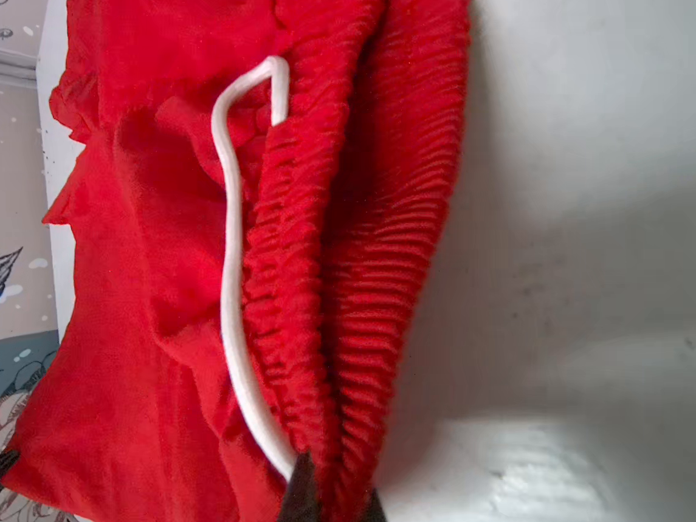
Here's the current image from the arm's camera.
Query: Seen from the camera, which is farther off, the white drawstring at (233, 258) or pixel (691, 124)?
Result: white drawstring at (233, 258)
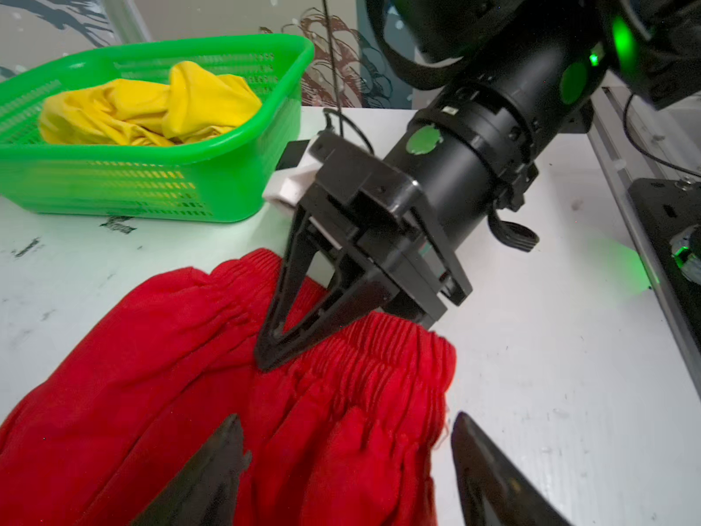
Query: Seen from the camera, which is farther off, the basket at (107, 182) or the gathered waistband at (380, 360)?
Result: basket
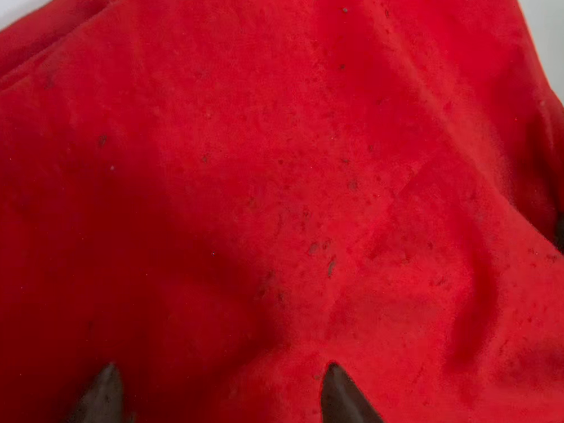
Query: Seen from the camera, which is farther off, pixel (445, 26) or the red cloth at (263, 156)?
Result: pixel (445, 26)
